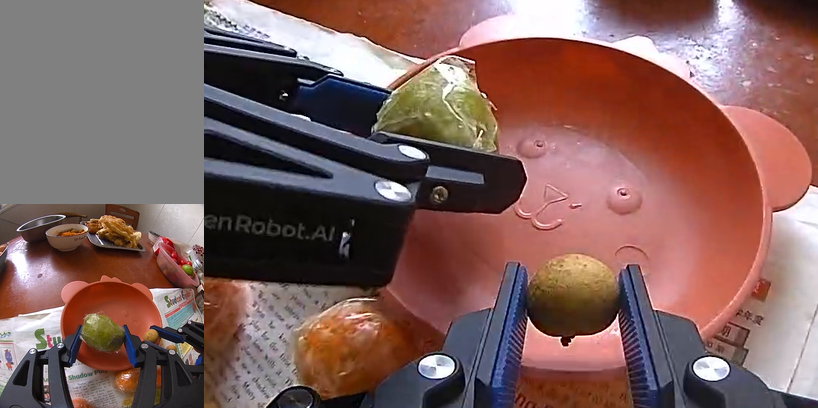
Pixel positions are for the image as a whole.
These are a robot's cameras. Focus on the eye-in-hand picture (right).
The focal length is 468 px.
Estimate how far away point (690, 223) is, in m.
0.160
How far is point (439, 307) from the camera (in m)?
0.133
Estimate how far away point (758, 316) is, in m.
0.142
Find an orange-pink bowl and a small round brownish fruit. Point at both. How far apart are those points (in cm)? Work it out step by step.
Orange-pink bowl: pixel (654, 158), depth ≈ 18.0 cm
Small round brownish fruit: pixel (574, 295), depth ≈ 10.8 cm
Offset in the image plane ≈ 4.6 cm
Depth offset = 18.0 − 10.8 = 7.2 cm
Total distance = √(offset in the image plane² + depth offset²) = √(4.6² + 7.2²) = 8.5 cm
